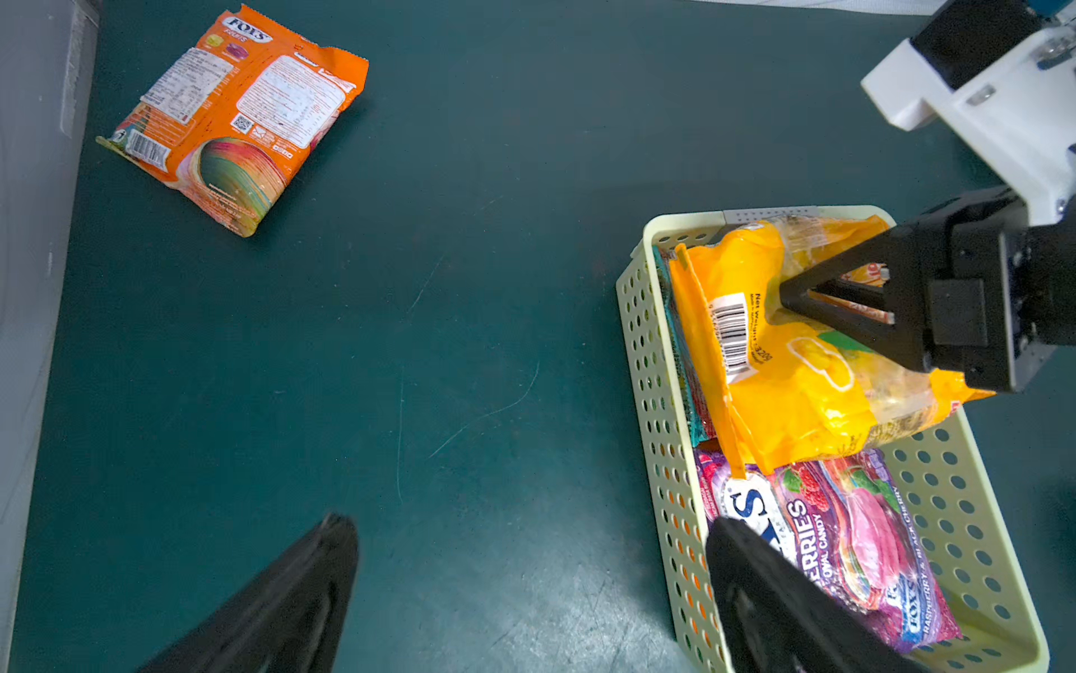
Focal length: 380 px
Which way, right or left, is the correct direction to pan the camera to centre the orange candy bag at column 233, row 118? Left.
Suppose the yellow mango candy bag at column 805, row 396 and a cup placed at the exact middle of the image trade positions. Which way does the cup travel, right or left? Right.
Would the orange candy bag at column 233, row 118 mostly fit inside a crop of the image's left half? Yes.
